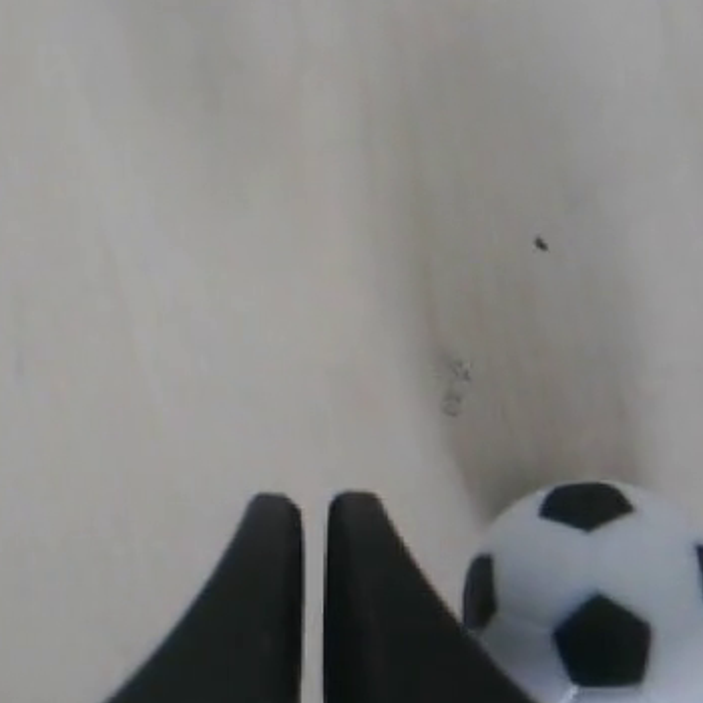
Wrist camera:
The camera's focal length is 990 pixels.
The ball lies at roughly 109mm from the camera.
Lining my fingers up with the ball takes a sideways move of 31mm right.
